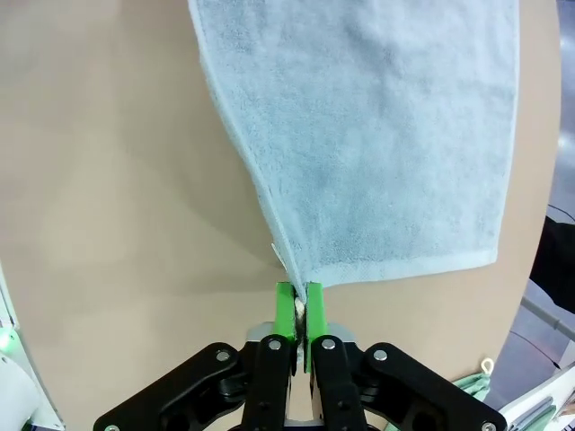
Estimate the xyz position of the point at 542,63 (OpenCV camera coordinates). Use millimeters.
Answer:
(295, -186, 261)

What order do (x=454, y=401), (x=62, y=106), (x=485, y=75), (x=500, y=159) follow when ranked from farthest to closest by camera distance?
(x=500, y=159), (x=485, y=75), (x=62, y=106), (x=454, y=401)

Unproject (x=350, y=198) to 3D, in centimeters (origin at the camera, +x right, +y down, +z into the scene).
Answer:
(4.9, -1.9, 25.4)

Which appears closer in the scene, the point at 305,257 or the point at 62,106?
the point at 62,106

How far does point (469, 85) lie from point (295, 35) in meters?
0.166

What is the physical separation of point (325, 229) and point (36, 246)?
23.9 cm

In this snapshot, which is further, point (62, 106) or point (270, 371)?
point (62, 106)

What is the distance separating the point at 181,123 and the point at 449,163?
0.743 ft

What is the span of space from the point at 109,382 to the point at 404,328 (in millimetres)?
306

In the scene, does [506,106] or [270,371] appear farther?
[506,106]

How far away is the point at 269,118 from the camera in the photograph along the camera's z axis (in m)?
0.222

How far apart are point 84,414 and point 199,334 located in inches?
7.43

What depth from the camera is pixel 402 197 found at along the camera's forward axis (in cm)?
26.4

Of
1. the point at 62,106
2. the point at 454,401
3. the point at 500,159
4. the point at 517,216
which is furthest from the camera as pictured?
the point at 517,216

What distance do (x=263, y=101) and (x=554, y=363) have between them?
2.373m

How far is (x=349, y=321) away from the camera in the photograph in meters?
0.293

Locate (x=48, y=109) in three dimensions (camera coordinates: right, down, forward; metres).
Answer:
(-0.176, -0.083, 0.182)

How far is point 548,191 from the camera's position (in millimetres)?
317

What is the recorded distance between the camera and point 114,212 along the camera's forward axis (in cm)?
21.7

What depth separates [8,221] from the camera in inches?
7.69

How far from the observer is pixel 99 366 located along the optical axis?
0.823 feet

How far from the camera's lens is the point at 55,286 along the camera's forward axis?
0.221 metres

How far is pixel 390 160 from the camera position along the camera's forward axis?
0.826 feet
